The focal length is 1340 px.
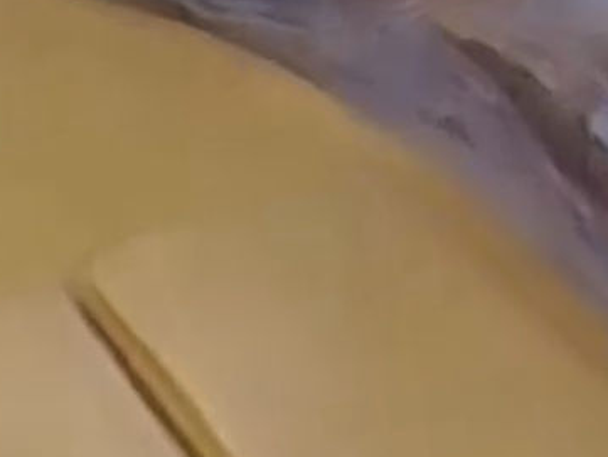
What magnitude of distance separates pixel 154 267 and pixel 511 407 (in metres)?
0.18

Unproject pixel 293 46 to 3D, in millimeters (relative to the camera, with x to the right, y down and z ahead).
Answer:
(-6, -100, 731)

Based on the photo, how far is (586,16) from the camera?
700mm

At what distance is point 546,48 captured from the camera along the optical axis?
69.6 cm

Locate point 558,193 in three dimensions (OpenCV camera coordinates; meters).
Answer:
(0.125, -0.018, 0.664)

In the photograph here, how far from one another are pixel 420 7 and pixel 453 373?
9.40 inches

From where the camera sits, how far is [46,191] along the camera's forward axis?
25.99 inches

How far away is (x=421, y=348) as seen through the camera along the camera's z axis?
1.925 ft

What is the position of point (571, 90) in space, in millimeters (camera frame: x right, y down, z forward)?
(136, -70, 680)

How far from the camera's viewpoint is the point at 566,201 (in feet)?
2.17

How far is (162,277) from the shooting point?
634 millimetres

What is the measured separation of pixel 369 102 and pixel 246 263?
13.4cm

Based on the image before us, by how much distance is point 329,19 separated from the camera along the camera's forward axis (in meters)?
0.74

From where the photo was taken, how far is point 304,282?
2.028 ft

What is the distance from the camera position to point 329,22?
0.74 meters
